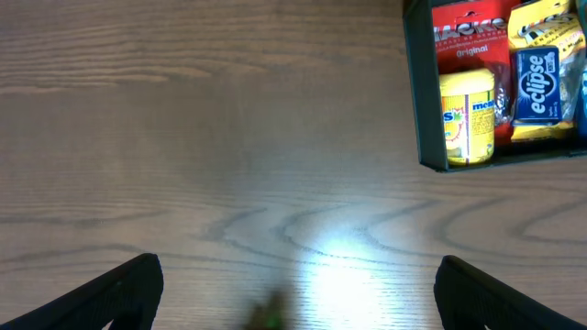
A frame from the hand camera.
Looking at this photo, would you say point (63, 284) is nearer to the camera than point (324, 172)?
(1) Yes (2) No
=> (2) No
I want to know how far point (563, 34) is from point (68, 135).
(1) 107.5 centimetres (2) 61.7 centimetres
=> (2) 61.7 centimetres
So how far away from us is point (452, 263) in this picture?
(1) 8.5 centimetres (2) 14.2 centimetres (3) 5.0 centimetres
=> (1) 8.5 centimetres
Which is farther away in this picture, point (563, 34) or point (68, 135)?
(1) point (68, 135) (2) point (563, 34)
=> (1) point (68, 135)
how far away is point (404, 314) from the camera in this shot
(1) 40.3 centimetres (2) 11.5 centimetres (3) 17.4 centimetres (4) 26.5 centimetres
=> (1) 40.3 centimetres
Find the distance between point (481, 283) and the camera.
(1) 7.2 centimetres (2) 13.1 centimetres
=> (1) 7.2 centimetres
Please give distance of point (324, 172) from point (481, 283).
(1) 68.7 centimetres (2) 31.9 centimetres (3) 14.9 centimetres (4) 6.9 centimetres
=> (2) 31.9 centimetres
